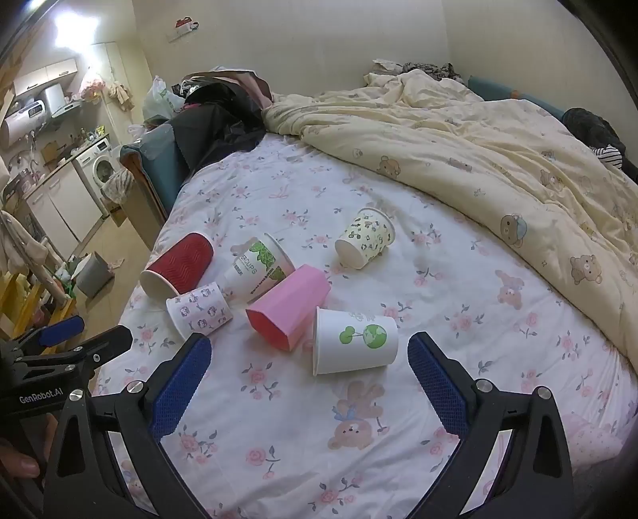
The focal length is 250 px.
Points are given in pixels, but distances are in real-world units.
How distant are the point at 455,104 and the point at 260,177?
797 mm

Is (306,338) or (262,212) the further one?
(262,212)

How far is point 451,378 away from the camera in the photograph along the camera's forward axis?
0.070m

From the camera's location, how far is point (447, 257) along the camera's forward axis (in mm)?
322

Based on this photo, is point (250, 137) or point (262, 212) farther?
point (250, 137)

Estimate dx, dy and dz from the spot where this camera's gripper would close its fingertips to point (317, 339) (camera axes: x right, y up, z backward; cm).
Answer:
(0.6, -2.9, -8.2)

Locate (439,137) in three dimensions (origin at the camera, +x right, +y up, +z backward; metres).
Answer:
(0.317, 0.310, -0.477)

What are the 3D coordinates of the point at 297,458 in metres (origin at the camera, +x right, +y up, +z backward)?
(-0.011, -0.187, -0.184)

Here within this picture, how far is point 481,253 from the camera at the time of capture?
1.016 ft

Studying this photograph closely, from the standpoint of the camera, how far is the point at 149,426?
50 mm

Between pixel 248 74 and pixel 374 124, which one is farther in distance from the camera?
pixel 248 74

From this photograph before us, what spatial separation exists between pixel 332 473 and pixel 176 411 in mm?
184

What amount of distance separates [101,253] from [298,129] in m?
1.839

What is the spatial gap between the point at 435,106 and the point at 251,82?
89.2cm

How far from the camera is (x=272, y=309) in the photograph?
25.1cm

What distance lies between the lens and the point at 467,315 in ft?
0.844

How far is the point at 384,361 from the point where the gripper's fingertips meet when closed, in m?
0.131

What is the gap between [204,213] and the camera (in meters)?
0.515

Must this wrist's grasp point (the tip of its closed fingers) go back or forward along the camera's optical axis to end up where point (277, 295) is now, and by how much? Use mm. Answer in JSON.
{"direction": "forward", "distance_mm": 140}

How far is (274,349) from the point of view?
282 millimetres

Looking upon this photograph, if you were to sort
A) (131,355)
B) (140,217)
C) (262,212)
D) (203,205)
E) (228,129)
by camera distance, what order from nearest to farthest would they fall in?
(131,355) → (262,212) → (203,205) → (140,217) → (228,129)

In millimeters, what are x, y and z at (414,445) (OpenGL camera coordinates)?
(101, -172, -171)

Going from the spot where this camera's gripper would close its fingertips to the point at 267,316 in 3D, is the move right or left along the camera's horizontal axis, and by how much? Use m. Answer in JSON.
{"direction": "left", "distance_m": 0.043}

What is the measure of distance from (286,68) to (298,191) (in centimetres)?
127.4

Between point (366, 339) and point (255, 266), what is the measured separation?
0.165m

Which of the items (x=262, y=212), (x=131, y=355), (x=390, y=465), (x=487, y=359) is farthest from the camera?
(x=262, y=212)

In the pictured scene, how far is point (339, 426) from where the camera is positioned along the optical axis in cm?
20.5
